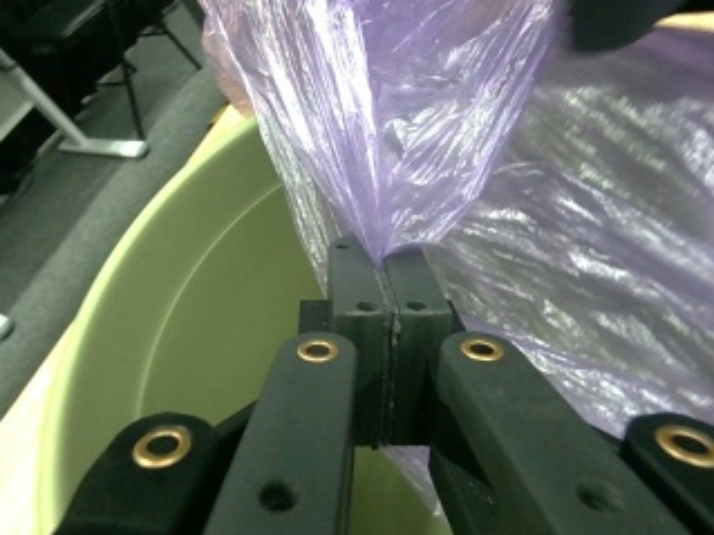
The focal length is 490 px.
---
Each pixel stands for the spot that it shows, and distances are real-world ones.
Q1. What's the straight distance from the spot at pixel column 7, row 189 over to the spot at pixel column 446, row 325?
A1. 90.1 inches

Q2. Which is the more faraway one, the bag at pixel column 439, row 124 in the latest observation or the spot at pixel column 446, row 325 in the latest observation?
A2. the bag at pixel column 439, row 124 in the latest observation

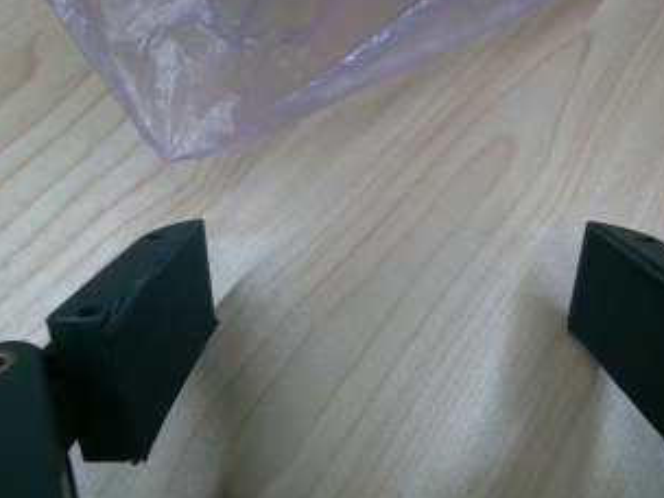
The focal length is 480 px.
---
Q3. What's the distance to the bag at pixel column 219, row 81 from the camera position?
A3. 4.8 inches

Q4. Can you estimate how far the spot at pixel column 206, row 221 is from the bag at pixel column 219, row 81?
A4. 1.5 inches

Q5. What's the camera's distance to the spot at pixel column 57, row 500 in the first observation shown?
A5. 4.8 inches

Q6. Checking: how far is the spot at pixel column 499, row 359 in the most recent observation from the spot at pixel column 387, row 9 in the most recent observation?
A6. 4.1 inches

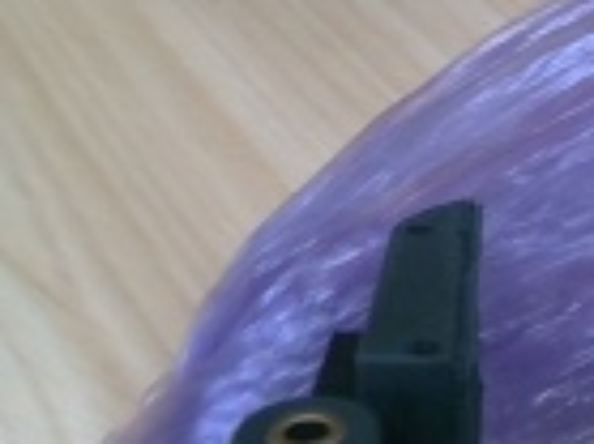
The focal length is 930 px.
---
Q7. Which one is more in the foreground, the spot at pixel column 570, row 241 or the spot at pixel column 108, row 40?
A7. the spot at pixel column 570, row 241

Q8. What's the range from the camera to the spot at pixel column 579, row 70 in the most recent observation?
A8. 6.3 inches

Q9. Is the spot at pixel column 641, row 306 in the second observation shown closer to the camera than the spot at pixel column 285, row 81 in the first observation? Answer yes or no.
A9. yes

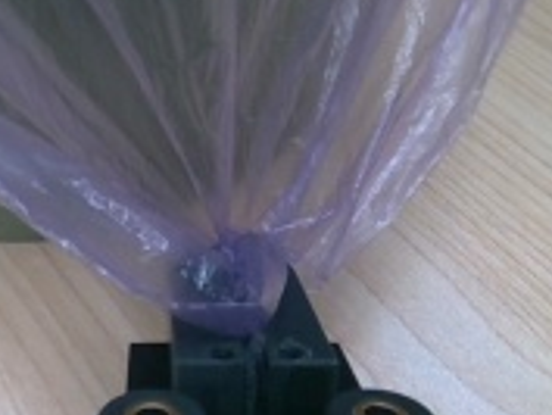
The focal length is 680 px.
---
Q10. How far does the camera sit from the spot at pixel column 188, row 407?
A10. 2.7 inches

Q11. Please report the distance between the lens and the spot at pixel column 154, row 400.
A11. 2.8 inches

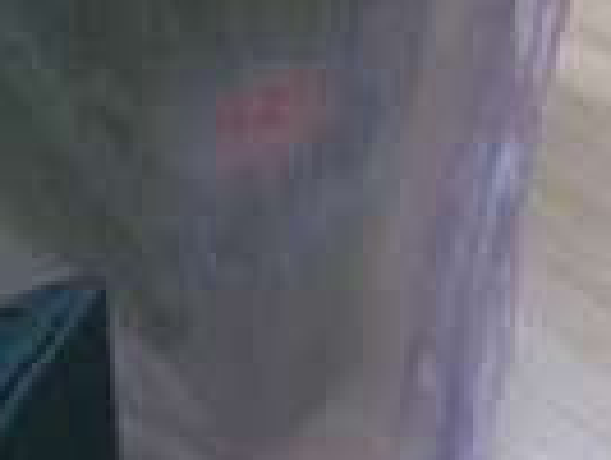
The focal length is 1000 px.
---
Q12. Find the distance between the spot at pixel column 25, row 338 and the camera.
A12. 3.4 inches

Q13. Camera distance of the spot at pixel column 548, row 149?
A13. 13.5 inches

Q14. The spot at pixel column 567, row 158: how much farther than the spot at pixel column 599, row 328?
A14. 2.3 inches

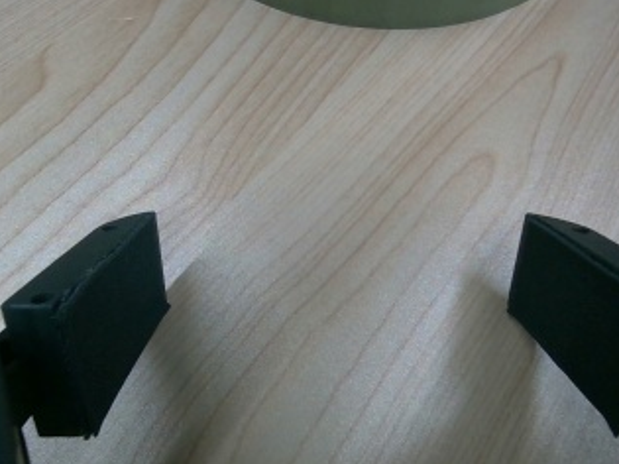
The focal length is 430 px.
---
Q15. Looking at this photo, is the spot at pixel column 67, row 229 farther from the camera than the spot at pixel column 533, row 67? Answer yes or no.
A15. no

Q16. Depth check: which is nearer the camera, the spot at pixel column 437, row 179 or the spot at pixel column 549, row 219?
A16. the spot at pixel column 549, row 219

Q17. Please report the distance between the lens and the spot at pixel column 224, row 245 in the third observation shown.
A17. 6.0 inches

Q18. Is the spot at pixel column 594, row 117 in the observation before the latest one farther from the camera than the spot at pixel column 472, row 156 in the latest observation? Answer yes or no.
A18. yes

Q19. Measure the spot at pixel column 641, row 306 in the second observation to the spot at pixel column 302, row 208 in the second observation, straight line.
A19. 2.9 inches

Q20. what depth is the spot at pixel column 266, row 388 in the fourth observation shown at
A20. 3.0 inches

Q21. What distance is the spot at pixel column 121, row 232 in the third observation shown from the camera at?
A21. 6.2 inches

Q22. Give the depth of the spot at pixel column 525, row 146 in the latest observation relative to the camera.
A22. 4.8 inches

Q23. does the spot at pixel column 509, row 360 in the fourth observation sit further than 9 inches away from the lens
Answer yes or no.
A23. no

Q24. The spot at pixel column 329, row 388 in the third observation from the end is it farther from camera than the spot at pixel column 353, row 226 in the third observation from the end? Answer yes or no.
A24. no

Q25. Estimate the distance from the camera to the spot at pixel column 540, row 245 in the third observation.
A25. 5.4 inches

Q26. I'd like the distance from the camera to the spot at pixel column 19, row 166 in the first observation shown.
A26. 74.2 inches

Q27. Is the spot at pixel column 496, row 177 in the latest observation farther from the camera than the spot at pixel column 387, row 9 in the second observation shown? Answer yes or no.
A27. no

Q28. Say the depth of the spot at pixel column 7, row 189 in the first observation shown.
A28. 73.2 inches

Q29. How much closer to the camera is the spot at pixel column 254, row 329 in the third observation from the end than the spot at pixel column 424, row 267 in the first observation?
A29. 0.8 inches

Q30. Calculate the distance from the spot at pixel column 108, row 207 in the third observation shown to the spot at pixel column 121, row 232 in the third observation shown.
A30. 0.2 inches

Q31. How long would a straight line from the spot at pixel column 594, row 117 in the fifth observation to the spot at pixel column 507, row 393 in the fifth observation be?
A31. 5.3 inches

